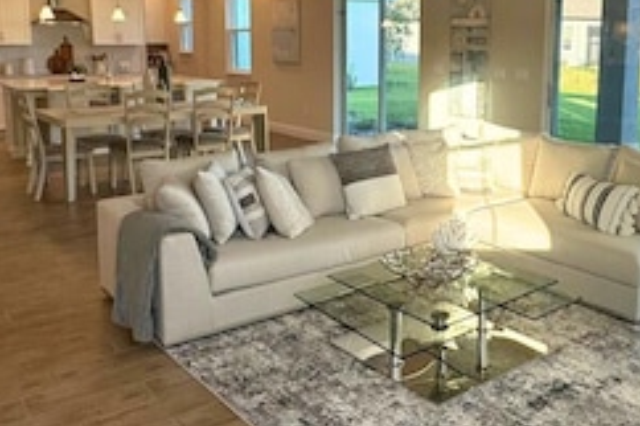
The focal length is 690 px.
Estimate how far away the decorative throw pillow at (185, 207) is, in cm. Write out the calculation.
Edges: (154, 193), (211, 233)
True span ≈ 35.6 cm
Span in pixels = √((211 - 154)² + (233 - 193)²) = 70 px
Depth = focal length × true span / span in pixels = 690 × 35.6 / 70 = 350.9 cm
